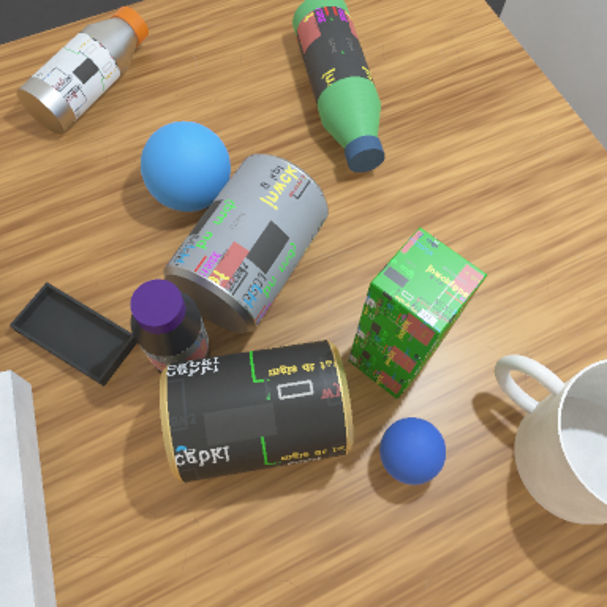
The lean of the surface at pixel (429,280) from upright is 90 degrees.
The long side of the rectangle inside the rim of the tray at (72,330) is 7.5 centimeters.
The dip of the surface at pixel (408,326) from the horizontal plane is 90 degrees.
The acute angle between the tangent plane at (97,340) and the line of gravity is 90 degrees.
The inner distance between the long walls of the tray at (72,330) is 3.5 centimeters.
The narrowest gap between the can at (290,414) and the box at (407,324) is 1.3 centimeters.
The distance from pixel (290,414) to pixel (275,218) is 13.2 centimeters.
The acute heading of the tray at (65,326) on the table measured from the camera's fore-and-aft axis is 62 degrees.
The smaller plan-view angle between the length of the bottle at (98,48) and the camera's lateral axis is 57 degrees.
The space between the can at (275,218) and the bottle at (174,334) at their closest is 0.7 centimeters.
